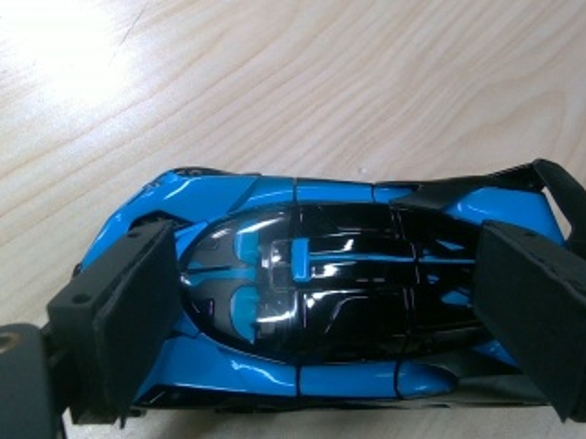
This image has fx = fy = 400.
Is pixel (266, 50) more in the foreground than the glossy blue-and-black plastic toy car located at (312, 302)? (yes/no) No
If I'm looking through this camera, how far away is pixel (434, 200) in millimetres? 106 millimeters
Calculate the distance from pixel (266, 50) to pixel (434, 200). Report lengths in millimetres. 118 millimeters
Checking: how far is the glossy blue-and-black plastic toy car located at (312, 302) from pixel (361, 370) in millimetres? 21 millimeters
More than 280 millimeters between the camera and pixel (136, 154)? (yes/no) No
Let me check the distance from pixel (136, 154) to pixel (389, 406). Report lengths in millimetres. 121 millimeters
